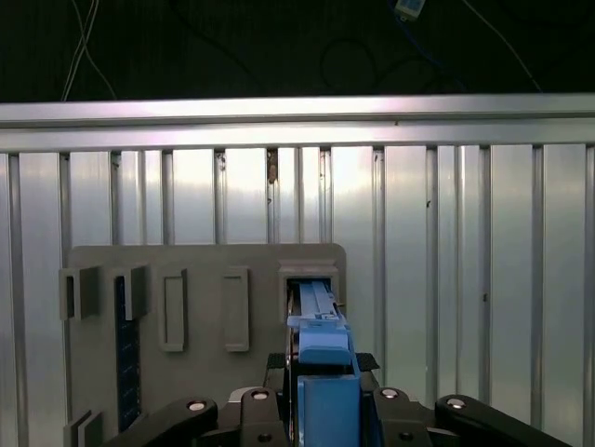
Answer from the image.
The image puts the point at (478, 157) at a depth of 10.9 in.
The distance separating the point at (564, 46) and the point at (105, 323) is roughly 54.1 in.
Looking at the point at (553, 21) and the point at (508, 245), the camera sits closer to the point at (508, 245).
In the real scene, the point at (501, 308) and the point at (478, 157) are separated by 4.6 in, point to point.
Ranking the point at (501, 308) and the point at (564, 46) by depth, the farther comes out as the point at (564, 46).
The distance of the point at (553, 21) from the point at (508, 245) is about 46.2 in.
